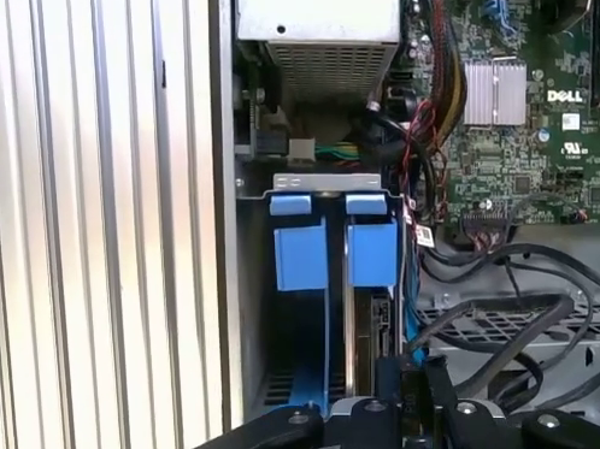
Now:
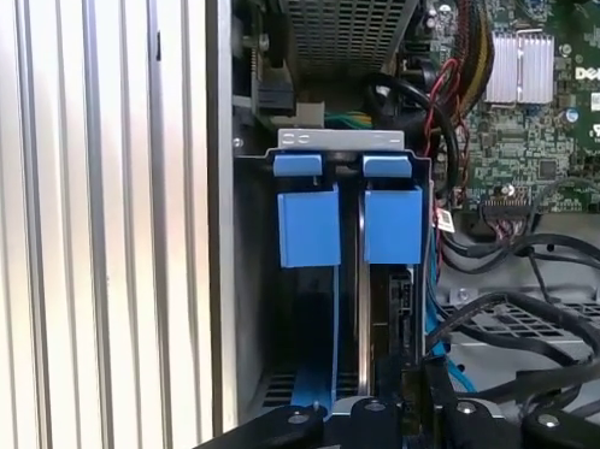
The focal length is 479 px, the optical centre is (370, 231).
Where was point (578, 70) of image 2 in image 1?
[550, 93]
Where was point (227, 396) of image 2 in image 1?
[234, 401]
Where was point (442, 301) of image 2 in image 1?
[427, 306]
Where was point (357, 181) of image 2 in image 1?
[342, 213]
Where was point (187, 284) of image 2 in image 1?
[193, 294]
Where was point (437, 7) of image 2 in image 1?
[419, 38]
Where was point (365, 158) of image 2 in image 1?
[348, 197]
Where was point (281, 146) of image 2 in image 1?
[276, 188]
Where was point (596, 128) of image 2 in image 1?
[567, 146]
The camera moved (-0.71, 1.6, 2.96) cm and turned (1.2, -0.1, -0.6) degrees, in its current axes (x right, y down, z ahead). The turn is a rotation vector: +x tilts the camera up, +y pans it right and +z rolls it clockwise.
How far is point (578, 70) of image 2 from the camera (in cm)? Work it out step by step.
Same point in image 1: (550, 93)
Lens distortion: small
Without the rotation = (550, 93) rotated by (-1.2, 0.1, 0.6) degrees = (551, 106)
Shift in y = 106 − 70 = 36 px
Pixels from centre = 106 − 231 = -125 px
Depth = (focal length × move down − pixels from centre × move ahead) ÷ shift = (479 × 1.6 − (-125) × 2.96) ÷ 36 = (766.4 − (-370)) ÷ 36 = 1136.4 ÷ 36 = 31.6 cm
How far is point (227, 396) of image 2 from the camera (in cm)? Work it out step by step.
Same point in image 1: (234, 401)
Lens distortion: small
Without the rotation = (234, 401) rotated by (-1.2, 0.1, 0.6) degrees = (232, 411)
Shift in y = 411 − 396 = 15 px
Pixels from centre = 411 − 231 = 180 px
Depth = (focal length × move down − pixels from centre × move ahead) ÷ shift = (479 × 1.6 − 180 × 2.96) ÷ 15 = (766.4 − 532.8) ÷ 15 = 233.6 ÷ 15 = 15.6 cm
